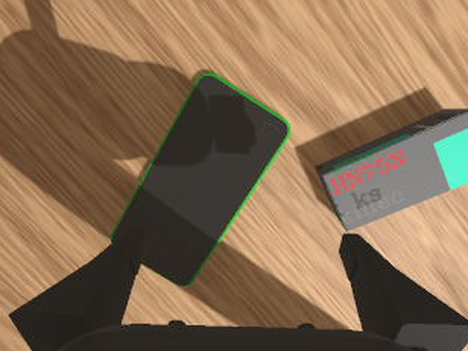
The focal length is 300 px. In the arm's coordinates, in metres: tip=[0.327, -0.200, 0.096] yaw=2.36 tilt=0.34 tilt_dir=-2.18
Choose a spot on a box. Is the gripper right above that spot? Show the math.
Box: at (406, 167)
Spot straight below the gripper: (251, 188)
Error right in the image ≈ 0.098 m
Error up in the image ≈ 0.024 m
Image right, in the arm's axes = (cos(yaw), sin(yaw)) = (cos(2.36), sin(2.36)) = (-0.710, 0.704)
Image up, in the arm's axes = (-sin(yaw), cos(yaw)) = (-0.704, -0.710)
Move = error right × image right + error up × image up = 0.098 × (-0.710, 0.704) + 0.024 × (-0.704, -0.710) = (-0.086, 0.052) m
New position = tip + move = (0.327, -0.200) + (-0.086, 0.052) = (0.241, -0.148) m
Length of the move = √((-0.086)² + 0.052²) = 0.100 m
Lined up (within 0.02 m)? 0.100 ≥ 0.02, so no
